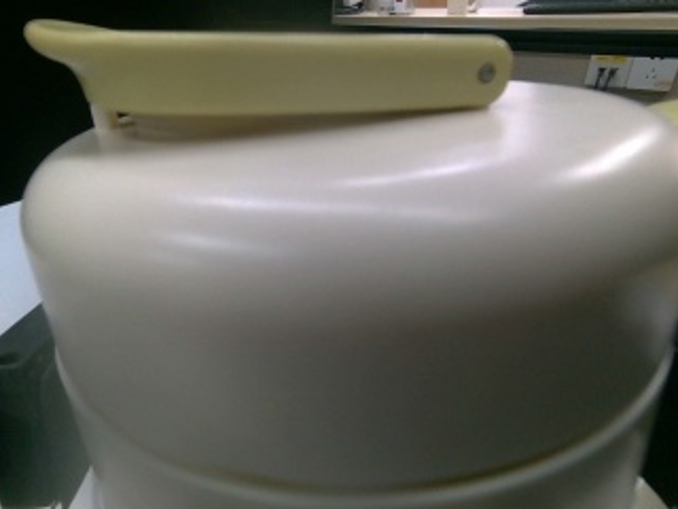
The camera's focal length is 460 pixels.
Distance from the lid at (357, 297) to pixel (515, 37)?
~128.6 cm
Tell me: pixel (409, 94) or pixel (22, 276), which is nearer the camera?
pixel (409, 94)
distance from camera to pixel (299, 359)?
~4.5 cm
